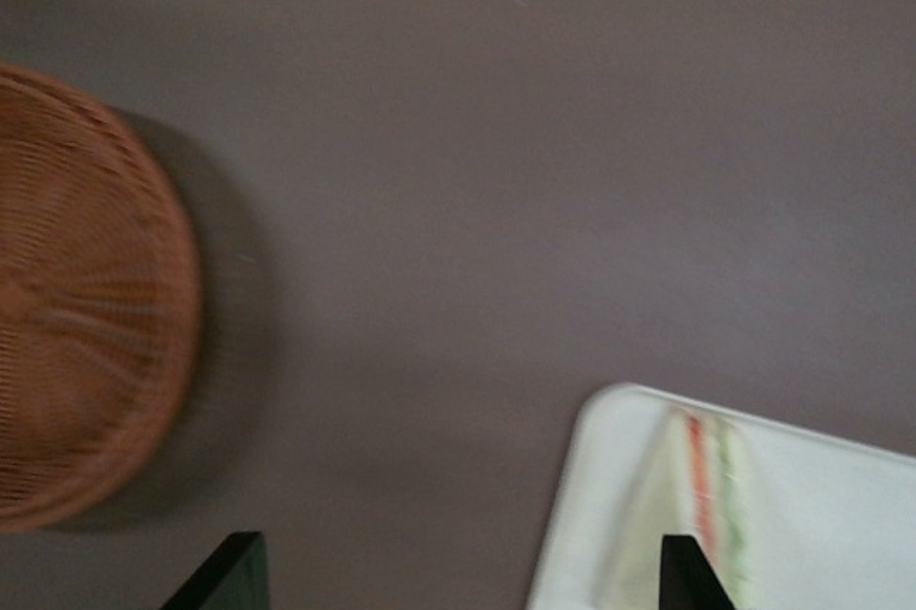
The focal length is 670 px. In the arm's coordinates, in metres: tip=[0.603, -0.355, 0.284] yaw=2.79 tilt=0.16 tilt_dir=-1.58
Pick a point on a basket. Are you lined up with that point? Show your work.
Basket: pixel (49, 285)
Going straight down, the gripper lands at: (522, 400)
Offset right in the picture ≈ -0.316 m
Offset up in the picture ≈ 0.082 m
Picture right, in the arm's axes = (cos(yaw), sin(yaw)) = (cos(2.79), sin(2.79)) = (-0.939, 0.344)
Picture up, in the arm's axes = (-sin(yaw), cos(yaw)) = (-0.344, -0.939)
Move = offset right × picture right + offset up × picture up = -0.316 × (-0.939, 0.344) + 0.082 × (-0.344, -0.939) = (0.269, -0.186) m
Target = tip + move = (0.603, -0.355) + (0.269, -0.186) = (0.872, -0.541) m
Distance to move = √(0.269² + (-0.186)²) = 0.327 m
Lined up (within 0.02 m)? 0.327 ≥ 0.02, so no
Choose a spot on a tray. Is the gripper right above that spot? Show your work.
Tray: pixel (894, 595)
Going straight down, the gripper lands at: (522, 400)
Offset right in the picture ≈ 0.241 m
Offset up in the picture ≈ -0.129 m
Picture right, in the arm's axes = (cos(yaw), sin(yaw)) = (cos(2.79), sin(2.79)) = (-0.939, 0.344)
Picture up, in the arm's axes = (-sin(yaw), cos(yaw)) = (-0.344, -0.939)
Move = offset right × picture right + offset up × picture up = 0.241 × (-0.939, 0.344) + (-0.129) × (-0.344, -0.939) = (-0.182, 0.204) m
Target = tip + move = (0.603, -0.355) + (-0.182, 0.204) = (0.421, -0.151) m
Distance to move = √((-0.182)² + 0.204²) = 0.273 m
Lined up (within 0.02 m)? 0.273 ≥ 0.02, so no
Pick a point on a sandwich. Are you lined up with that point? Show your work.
Sandwich: pixel (699, 491)
Going straight down, the gripper lands at: (522, 400)
Offset right in the picture ≈ 0.115 m
Offset up in the picture ≈ -0.060 m
Picture right, in the arm's axes = (cos(yaw), sin(yaw)) = (cos(2.79), sin(2.79)) = (-0.939, 0.344)
Picture up, in the arm's axes = (-sin(yaw), cos(yaw)) = (-0.344, -0.939)
Move = offset right × picture right + offset up × picture up = 0.115 × (-0.939, 0.344) + (-0.060) × (-0.344, -0.939) = (-0.087, 0.096) m
Target = tip + move = (0.603, -0.355) + (-0.087, 0.096) = (0.516, -0.259) m
Distance to move = √((-0.087)² + 0.096²) = 0.130 m
Lined up (within 0.02 m)? 0.130 ≥ 0.02, so no
